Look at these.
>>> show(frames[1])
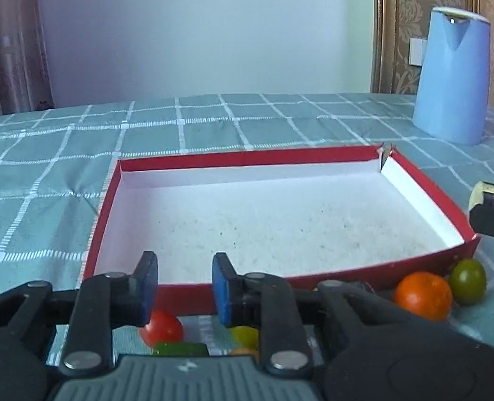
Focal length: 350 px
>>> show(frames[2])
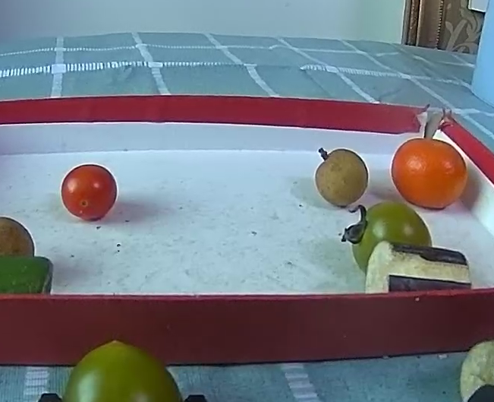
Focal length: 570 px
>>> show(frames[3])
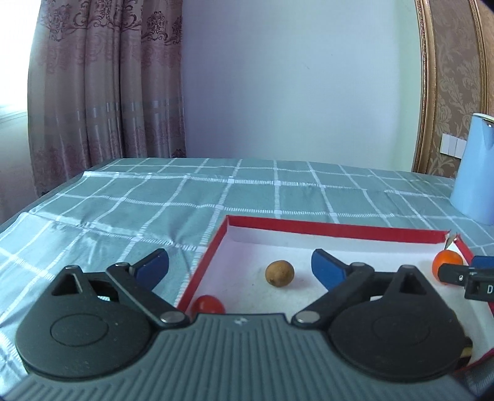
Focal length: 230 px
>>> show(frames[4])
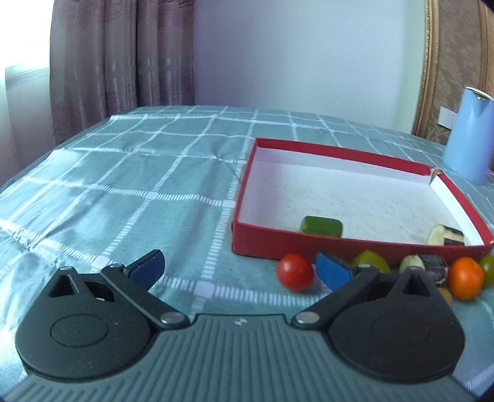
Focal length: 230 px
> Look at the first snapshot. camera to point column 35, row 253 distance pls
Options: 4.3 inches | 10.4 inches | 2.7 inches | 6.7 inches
10.4 inches
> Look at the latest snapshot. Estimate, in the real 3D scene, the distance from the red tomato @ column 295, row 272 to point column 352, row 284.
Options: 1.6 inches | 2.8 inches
2.8 inches
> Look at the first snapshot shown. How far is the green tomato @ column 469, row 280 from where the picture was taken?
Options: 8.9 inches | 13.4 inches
8.9 inches
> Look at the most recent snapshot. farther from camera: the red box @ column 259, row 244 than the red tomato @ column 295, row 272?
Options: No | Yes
Yes
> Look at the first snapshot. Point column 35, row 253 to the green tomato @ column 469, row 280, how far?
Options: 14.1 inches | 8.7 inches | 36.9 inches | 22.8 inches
14.1 inches
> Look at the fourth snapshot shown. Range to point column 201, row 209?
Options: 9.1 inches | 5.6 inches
9.1 inches
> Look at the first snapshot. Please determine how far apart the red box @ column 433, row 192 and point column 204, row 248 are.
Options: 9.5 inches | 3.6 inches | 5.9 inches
9.5 inches
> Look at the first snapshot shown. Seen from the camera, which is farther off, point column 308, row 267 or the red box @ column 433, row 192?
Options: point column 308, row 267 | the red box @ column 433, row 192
the red box @ column 433, row 192
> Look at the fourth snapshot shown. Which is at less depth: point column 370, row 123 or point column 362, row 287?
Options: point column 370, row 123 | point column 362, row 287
point column 362, row 287
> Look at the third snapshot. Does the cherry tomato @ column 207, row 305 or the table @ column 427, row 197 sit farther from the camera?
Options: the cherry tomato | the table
the table
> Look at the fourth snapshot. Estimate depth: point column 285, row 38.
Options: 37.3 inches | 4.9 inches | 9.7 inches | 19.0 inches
37.3 inches
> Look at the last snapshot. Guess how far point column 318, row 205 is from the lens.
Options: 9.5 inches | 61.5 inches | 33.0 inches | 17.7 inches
9.5 inches
